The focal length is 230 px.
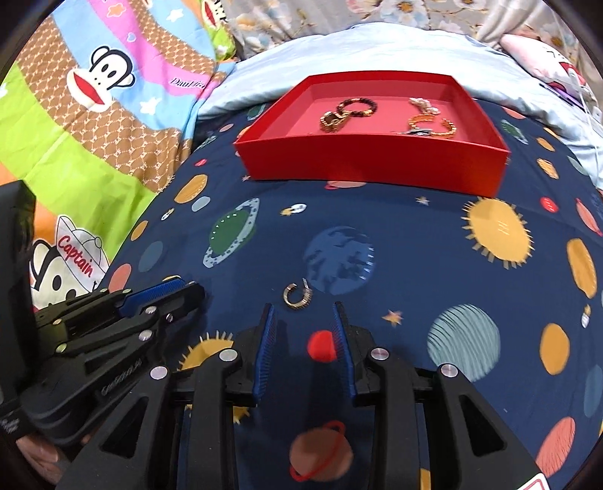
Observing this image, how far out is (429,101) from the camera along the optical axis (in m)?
0.27

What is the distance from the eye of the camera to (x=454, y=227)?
0.15 meters

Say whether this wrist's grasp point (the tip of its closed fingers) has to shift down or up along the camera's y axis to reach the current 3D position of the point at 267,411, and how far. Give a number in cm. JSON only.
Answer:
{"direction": "down", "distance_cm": 5.7}

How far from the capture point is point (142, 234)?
255 millimetres

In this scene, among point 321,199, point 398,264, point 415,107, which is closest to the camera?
point 398,264

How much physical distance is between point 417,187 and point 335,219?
0.08m

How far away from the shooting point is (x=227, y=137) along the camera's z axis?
1.157ft

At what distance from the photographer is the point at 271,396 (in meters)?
0.12

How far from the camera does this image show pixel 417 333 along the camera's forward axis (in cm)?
11.9

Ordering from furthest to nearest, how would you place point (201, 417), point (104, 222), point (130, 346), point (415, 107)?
point (104, 222), point (415, 107), point (130, 346), point (201, 417)

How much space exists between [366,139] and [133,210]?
389mm

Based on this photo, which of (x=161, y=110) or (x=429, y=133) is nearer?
(x=429, y=133)

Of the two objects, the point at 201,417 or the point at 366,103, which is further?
the point at 366,103

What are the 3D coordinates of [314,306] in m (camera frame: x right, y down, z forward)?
(0.007, 0.034, 0.147)

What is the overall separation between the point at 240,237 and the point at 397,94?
1.074 ft

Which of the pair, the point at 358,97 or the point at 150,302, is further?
the point at 358,97

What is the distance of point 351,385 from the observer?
69 mm

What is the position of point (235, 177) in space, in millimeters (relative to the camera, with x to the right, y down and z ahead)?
(-79, -90, 257)

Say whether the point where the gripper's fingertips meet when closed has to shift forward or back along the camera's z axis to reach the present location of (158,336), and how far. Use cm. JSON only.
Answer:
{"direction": "back", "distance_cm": 3.0}

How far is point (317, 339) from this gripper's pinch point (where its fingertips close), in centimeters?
1.8

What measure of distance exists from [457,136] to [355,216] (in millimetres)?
179

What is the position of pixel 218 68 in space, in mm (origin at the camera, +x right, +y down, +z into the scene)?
(-284, -623, 562)

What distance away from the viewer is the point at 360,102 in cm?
29.9

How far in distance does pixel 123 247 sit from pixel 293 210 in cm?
25.1

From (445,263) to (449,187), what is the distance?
0.233 feet

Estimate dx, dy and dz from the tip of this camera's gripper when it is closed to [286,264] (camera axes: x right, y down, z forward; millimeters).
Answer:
(-13, -29, 41)

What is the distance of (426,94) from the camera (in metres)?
0.27
